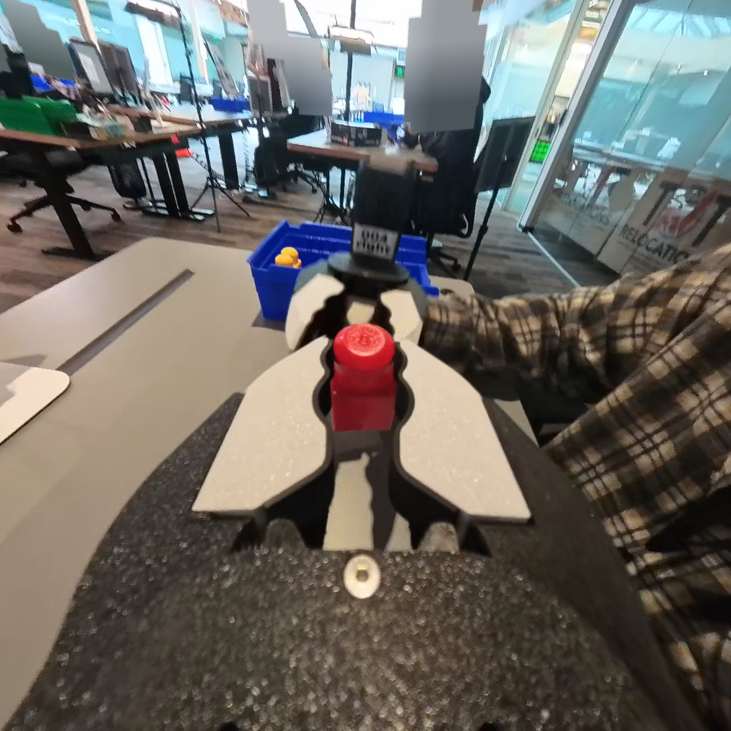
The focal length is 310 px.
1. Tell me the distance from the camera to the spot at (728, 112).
187.7 centimeters.
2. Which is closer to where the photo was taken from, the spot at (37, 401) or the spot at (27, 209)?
The spot at (37, 401).
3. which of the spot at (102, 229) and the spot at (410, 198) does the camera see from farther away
The spot at (102, 229).
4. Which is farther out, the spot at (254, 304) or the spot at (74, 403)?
The spot at (254, 304).
